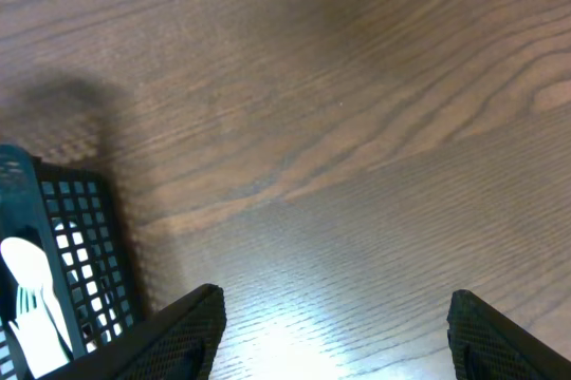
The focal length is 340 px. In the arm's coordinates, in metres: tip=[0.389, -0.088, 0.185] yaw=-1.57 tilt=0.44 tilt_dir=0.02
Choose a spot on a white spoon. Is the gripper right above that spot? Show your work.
White spoon: at (23, 254)
Spot straight below the gripper: (337, 232)
Offset right in the image ≈ -0.262 m
Offset up in the image ≈ -0.020 m
Image right, in the arm's axes = (cos(yaw), sin(yaw)) = (cos(-1.57), sin(-1.57)) = (0.001, -1.000)
Image up, in the arm's axes = (-sin(yaw), cos(yaw)) = (1.000, 0.001)
Move = offset right × image right + offset up × image up = -0.262 × (0.001, -1.000) + (-0.020) × (1.000, 0.001) = (-0.020, 0.262) m
Target = tip + move = (0.389, -0.088) + (-0.020, 0.262) = (0.369, 0.174) m
Distance to move = √((-0.020)² + 0.262²) = 0.263 m
Lined up (within 0.02 m)? 0.263 ≥ 0.02, so no
